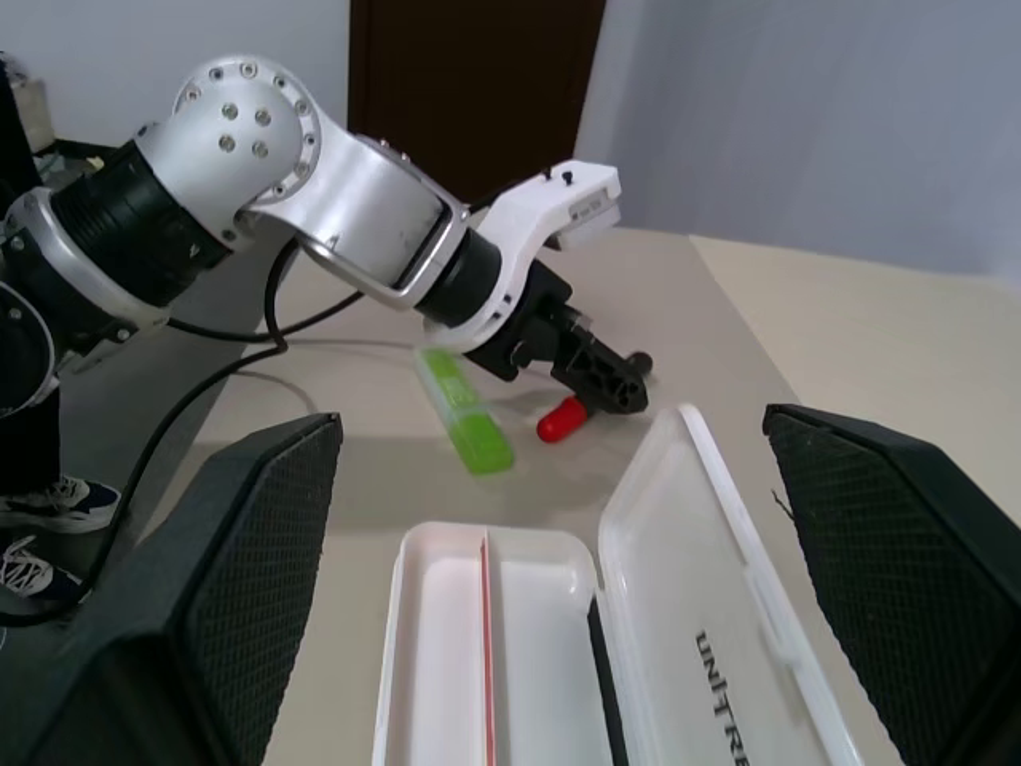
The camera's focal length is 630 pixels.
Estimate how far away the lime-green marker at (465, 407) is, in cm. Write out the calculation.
Actual span ≈ 2.8 cm
Edges: (442, 422), (479, 400)
Span in the image = sqrt((479 - 442)^2 + (422 - 400)^2) = 43 px
Distance = focal length * actual span / span in the image = 630 * 2.8 / 43 = 41.0 cm
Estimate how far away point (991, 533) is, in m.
0.06
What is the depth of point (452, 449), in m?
0.37
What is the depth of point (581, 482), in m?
0.37
